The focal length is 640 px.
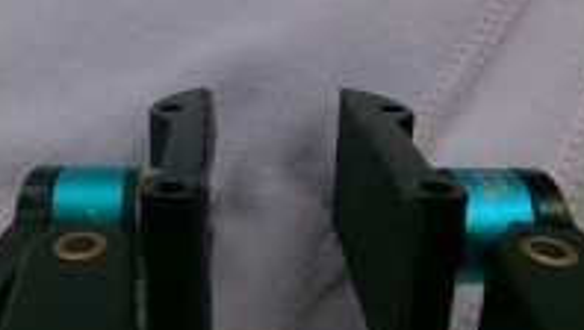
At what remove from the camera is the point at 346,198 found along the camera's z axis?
0.09m

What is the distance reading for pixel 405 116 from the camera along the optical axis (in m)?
0.09

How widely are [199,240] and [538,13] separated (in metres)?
0.09

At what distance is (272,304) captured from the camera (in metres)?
0.09

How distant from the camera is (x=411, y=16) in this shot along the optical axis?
0.13 m

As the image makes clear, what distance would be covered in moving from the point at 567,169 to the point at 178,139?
0.07 metres

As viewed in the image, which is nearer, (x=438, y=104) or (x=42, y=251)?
(x=42, y=251)

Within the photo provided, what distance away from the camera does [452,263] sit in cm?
7.4

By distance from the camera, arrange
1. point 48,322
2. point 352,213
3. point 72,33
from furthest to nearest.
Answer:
point 72,33
point 352,213
point 48,322

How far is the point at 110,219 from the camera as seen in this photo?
78mm

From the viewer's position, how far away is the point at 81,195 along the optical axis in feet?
0.26

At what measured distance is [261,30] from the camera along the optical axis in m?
0.12

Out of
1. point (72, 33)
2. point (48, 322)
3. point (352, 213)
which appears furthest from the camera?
point (72, 33)

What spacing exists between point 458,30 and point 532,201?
53 mm

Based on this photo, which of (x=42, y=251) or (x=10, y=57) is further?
(x=10, y=57)

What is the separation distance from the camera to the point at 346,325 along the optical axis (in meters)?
0.10

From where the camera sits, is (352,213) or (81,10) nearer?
(352,213)

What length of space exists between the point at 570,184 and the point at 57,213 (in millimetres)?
86

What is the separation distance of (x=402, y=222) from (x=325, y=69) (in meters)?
0.05

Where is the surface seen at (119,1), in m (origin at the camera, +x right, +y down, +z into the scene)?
(-0.033, -0.032, 0.119)

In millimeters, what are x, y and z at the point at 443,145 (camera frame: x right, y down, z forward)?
(25, -3, 112)

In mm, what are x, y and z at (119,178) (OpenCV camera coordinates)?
(-22, 2, 81)

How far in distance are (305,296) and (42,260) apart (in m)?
0.04
